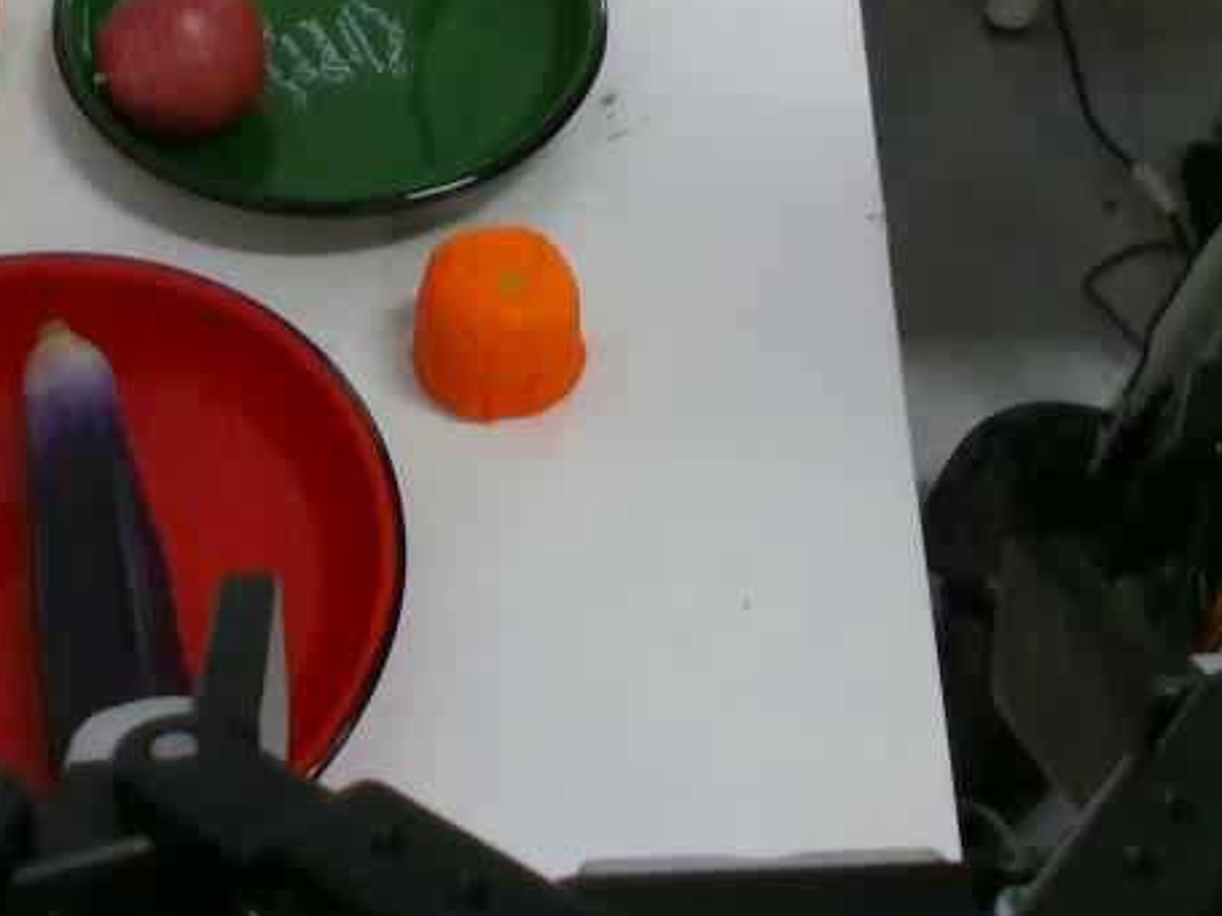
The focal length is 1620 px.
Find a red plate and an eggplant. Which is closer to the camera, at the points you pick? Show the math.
Red plate: at (259, 449), depth ≈ 56.1 cm
Eggplant: at (98, 565), depth ≈ 49.0 cm
Comparison: 49.0 < 56.1
Answer: eggplant
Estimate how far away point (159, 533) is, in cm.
52.9
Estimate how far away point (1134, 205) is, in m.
1.379
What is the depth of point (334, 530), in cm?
53.3
